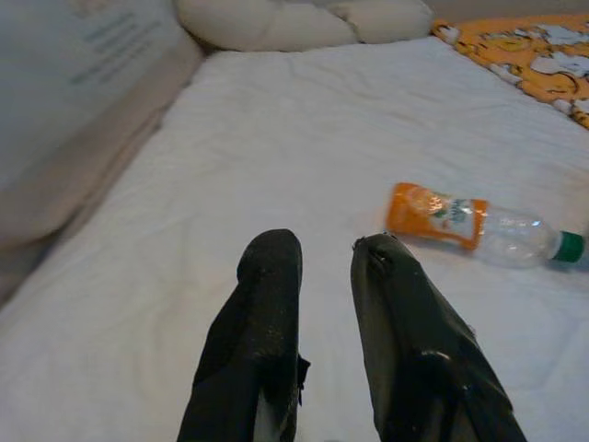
Q1. i need the depth for the bottle located at [468, 224]
A1. 37.3 centimetres

Q2. How far into the scene is pixel [187, 149], counting from the camera?
A2. 62.1 centimetres

Q3. quick q: pixel [510, 308] under 51 centimetres from the cam?
A3. yep

Q4. How far away from the viewer does pixel [379, 157] sit?
A4. 56.4 centimetres

Q5. For this image, is the camera closer to pixel [520, 178] or not, when compared with pixel [370, 24]?
A5. yep

